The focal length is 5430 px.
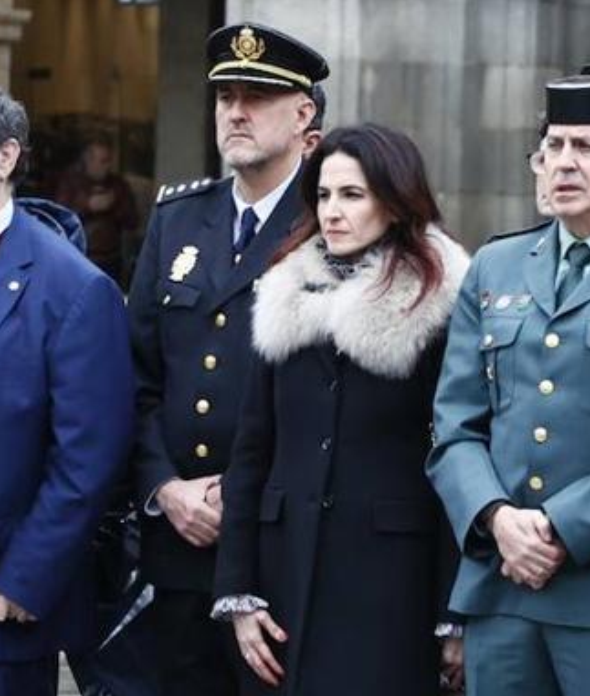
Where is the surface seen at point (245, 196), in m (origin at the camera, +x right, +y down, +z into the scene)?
(-0.11, -0.34, 12.28)

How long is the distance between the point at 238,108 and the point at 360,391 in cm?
103

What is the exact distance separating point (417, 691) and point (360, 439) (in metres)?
0.54

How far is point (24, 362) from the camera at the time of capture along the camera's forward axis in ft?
38.9

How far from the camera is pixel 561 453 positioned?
1098cm

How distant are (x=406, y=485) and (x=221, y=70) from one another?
122cm

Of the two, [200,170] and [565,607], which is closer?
[565,607]

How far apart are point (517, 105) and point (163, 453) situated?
17.3 meters

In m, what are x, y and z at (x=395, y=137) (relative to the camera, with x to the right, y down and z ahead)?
(0.21, -0.44, 11.46)

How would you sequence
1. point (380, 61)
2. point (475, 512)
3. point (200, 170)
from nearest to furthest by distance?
point (475, 512)
point (380, 61)
point (200, 170)

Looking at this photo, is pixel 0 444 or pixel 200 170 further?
pixel 200 170

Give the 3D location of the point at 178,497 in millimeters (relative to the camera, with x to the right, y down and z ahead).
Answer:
(-255, 327, 11870)

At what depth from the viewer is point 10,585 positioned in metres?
11.7

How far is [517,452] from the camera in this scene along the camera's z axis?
11.0 meters

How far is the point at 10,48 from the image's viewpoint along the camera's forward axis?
3341 cm

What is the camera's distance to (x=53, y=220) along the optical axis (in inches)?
499

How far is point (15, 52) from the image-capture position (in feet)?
122

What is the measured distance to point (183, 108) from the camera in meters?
36.6

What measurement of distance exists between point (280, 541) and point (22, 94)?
26115 mm

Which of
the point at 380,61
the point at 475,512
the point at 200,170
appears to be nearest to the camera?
the point at 475,512

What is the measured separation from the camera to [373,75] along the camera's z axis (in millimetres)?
28882

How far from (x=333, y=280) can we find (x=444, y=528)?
578 mm
